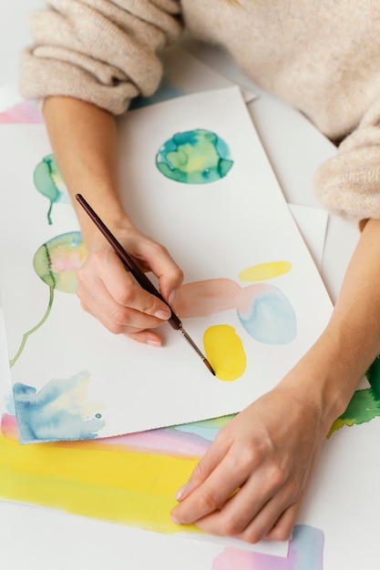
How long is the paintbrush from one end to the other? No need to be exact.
My estimate is 17 centimetres.

